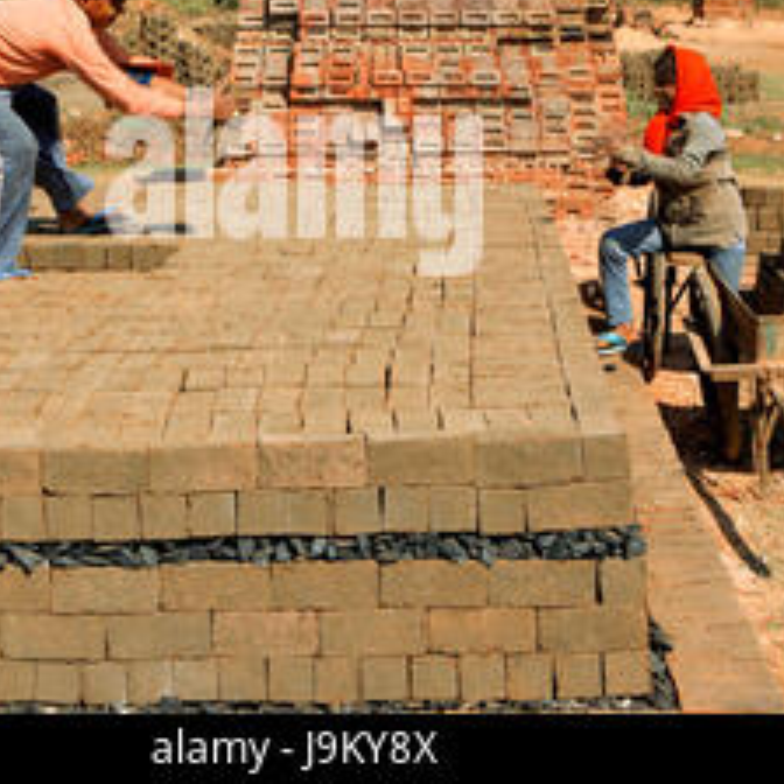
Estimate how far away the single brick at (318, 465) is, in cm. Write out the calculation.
Edges: (258, 464), (366, 463)
Physical size: about 28.6 cm
Size in the image = sqrt((366 - 258)^2 + (464 - 463)^2) = 108 px
Focal length: about 1330 px
Distance from the camera = focal length * physical size / size in the image = 1330 * 28.6 / 108 = 352.2 cm
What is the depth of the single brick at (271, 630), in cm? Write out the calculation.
Edges: (214, 632), (318, 632)
Physical size: about 28.2 cm
Size in the image = 318 - 214 = 104 px
Distance from the camera = focal length * physical size / size in the image = 1330 * 28.2 / 104 = 360.6 cm
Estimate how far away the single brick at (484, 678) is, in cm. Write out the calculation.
Edges: (475, 653), (475, 703)
Physical size: about 13.6 cm
Size in the image = 703 - 653 = 50 px
Distance from the camera = focal length * physical size / size in the image = 1330 * 13.6 / 50 = 361.8 cm
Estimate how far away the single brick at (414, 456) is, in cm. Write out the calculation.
Edges: (366, 459), (473, 459)
Physical size: about 28.2 cm
Size in the image = 473 - 366 = 107 px
Distance from the camera = focal length * physical size / size in the image = 1330 * 28.2 / 107 = 350.5 cm
